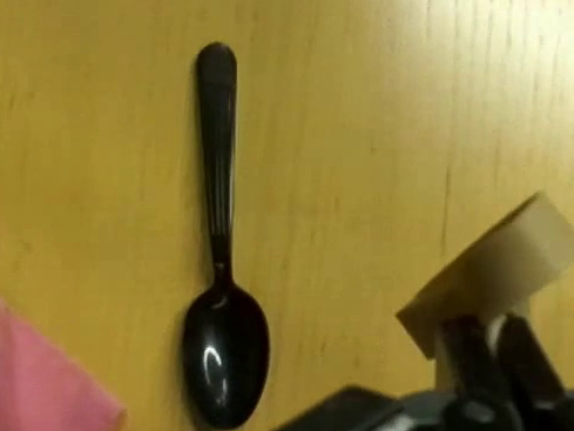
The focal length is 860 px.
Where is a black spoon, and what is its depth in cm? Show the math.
Pixel: (223, 336)
Endpoints: (224, 45), (224, 430)
Apparent span = 430 - 45 = 385 px
Actual span ≈ 15.7 cm
Distance from the camera = focal length × actual span / apparent span = 860 × 15.7 / 385 = 35.1 cm
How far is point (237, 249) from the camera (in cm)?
35.6
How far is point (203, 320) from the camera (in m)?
0.34
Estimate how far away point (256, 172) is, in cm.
35.8
